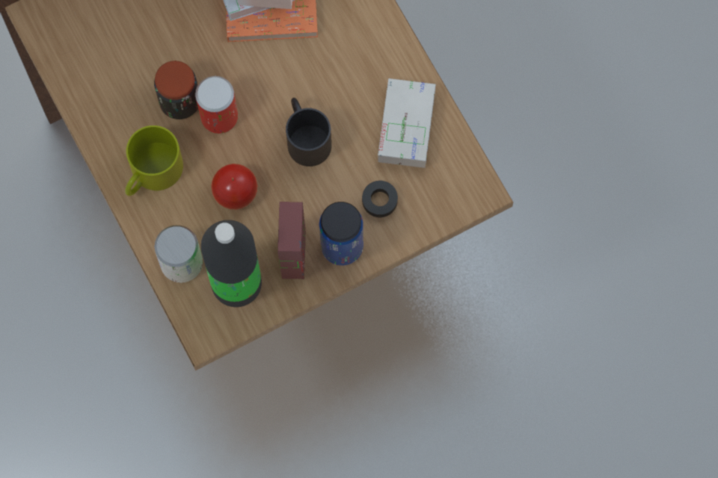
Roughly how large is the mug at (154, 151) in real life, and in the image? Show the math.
True size ≈ 11.2 cm
Opposite edges: (154, 125), (154, 190)
Apparent size = 190 − 125 = 65 px
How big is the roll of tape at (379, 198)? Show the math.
True size ≈ 6.4 cm
Opposite edges: (379, 181), (379, 216)
Apparent size = 216 − 181 = 35 px
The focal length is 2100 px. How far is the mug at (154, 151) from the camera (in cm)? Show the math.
Distance = focal length × true size / apparent size = 2100 × 11.2 / 65 = 361.8 cm
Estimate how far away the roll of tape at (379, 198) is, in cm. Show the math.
Distance = focal length × true size / apparent size = 2100 × 6.4 / 35 = 384.0 cm
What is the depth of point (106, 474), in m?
4.172
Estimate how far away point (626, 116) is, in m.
4.379
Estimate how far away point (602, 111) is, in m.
4.382
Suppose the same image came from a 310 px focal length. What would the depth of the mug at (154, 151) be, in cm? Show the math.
Distance = focal length × true size / apparent size = 310 × 11.2 / 65 = 53.4 cm
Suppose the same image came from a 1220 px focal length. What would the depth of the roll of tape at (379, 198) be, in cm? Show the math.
Distance = focal length × true size / apparent size = 1220 × 6.4 / 35 = 223.1 cm
